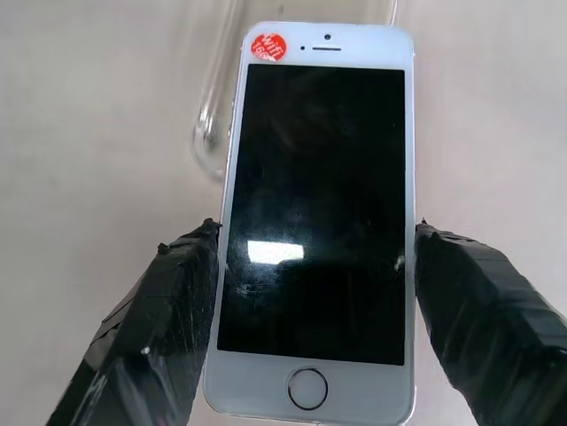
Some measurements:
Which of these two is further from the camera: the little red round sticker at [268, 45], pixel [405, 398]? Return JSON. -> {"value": "little red round sticker at [268, 45]"}
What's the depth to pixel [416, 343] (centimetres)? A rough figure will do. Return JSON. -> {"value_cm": 12}
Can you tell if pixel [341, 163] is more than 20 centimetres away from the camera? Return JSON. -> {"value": false}
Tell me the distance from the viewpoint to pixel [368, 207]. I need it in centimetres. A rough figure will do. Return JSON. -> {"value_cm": 9}
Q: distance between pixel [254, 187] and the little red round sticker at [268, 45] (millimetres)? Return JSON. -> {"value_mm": 45}
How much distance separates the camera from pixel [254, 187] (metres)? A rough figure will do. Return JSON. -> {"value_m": 0.10}
